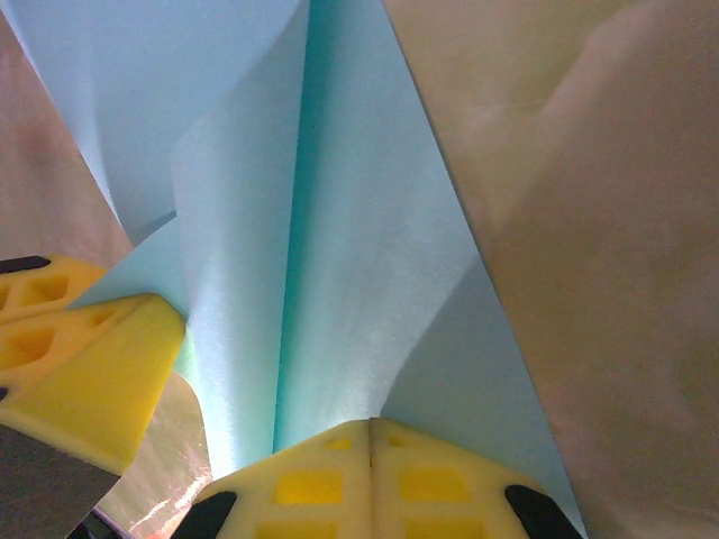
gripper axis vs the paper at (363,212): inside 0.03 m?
No
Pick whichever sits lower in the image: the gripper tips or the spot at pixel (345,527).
The spot at pixel (345,527)
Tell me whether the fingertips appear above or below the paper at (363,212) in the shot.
Below
